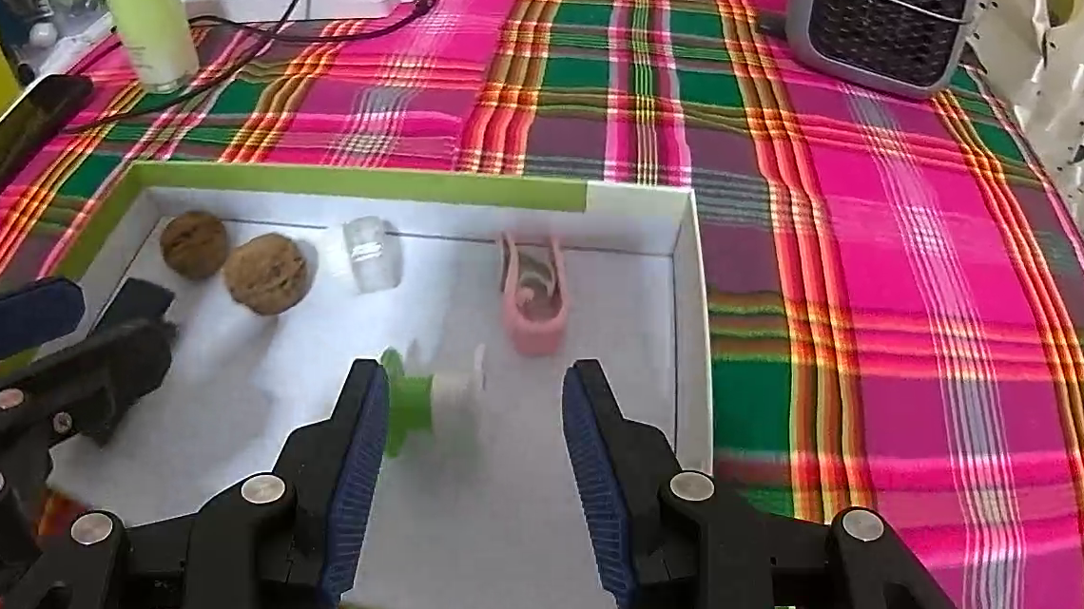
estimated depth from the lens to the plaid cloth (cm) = 17.0
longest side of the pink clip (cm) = 3.7
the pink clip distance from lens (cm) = 19.0
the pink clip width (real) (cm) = 2.1
